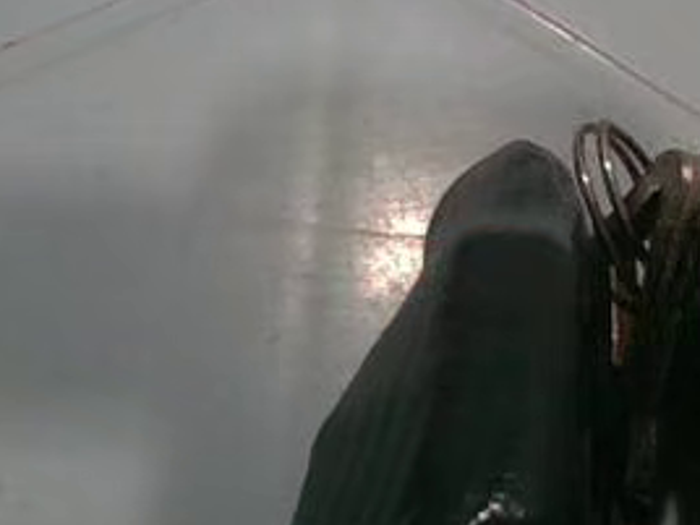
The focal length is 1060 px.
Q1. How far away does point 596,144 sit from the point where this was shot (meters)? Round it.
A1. around 0.11m

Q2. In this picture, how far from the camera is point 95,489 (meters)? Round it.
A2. around 0.09m

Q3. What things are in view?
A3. A grey shiny surface, a dark rounded shape, a brown looped object, thin reddish lines

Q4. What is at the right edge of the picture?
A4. It is a dark brown, shiny object with thin loops at its top.

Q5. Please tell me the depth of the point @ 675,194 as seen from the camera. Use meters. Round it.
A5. around 0.10m

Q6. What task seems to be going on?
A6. Unclear, possibly handling a looped object

